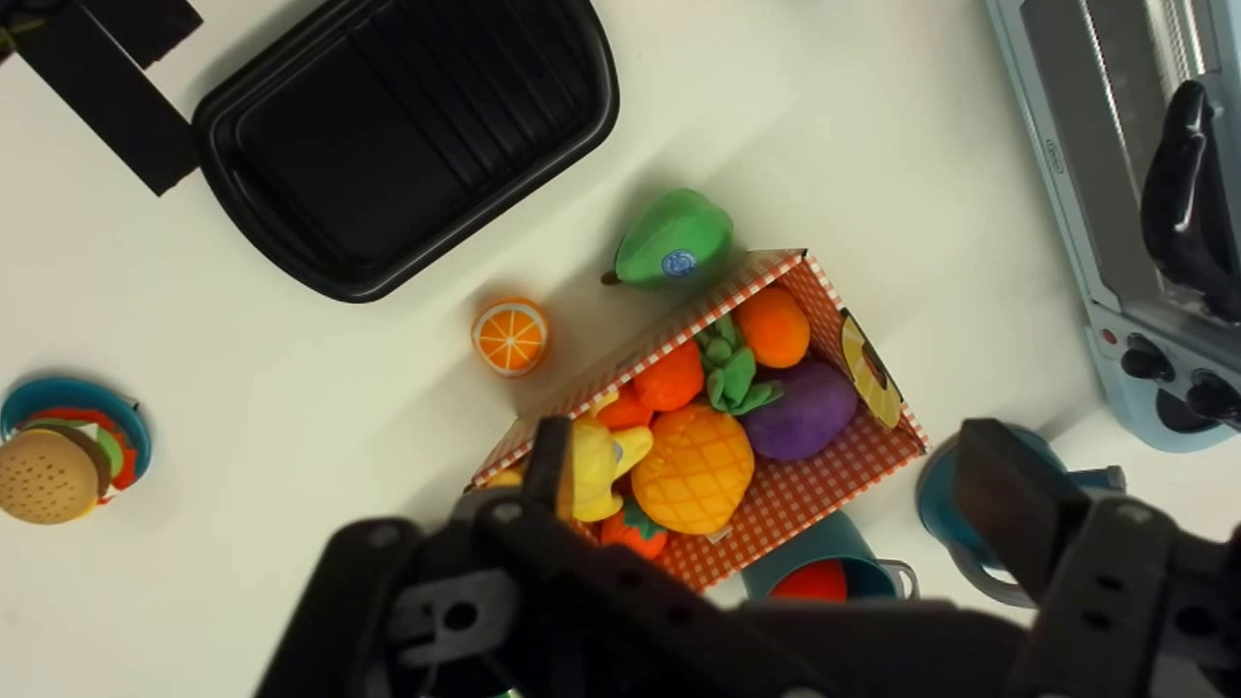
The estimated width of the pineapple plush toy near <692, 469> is 74 millimetres.
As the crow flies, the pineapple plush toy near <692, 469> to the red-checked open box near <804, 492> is 89 millimetres.
